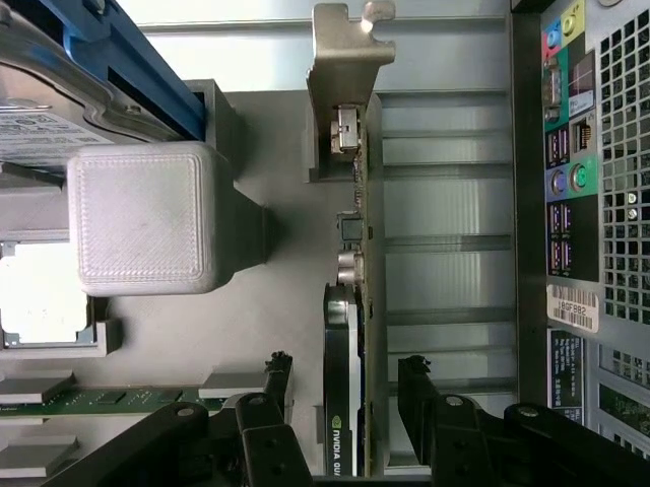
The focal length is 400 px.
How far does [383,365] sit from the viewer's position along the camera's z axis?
220 millimetres

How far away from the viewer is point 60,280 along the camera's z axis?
19.7 centimetres

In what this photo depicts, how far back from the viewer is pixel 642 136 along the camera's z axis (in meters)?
0.142

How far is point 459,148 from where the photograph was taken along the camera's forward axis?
0.716 ft

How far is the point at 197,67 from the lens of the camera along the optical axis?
217mm

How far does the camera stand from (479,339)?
0.720 feet

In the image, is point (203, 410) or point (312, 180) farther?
point (312, 180)

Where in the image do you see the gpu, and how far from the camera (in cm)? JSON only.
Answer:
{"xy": [350, 336], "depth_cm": 13.9}

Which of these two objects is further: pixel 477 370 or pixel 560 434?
pixel 477 370

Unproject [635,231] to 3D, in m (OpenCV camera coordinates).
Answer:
(0.115, -0.006, 0.146)

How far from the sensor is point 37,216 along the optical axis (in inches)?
8.29

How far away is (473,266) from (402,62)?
0.118 metres

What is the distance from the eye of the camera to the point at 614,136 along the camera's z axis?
0.154 metres

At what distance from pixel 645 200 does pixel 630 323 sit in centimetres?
4.6

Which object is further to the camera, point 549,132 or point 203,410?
point 549,132

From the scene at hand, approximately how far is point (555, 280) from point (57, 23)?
21.2 cm

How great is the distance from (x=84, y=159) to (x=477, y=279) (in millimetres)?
197

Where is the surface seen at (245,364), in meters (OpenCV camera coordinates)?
(-0.043, 0.063, 0.216)
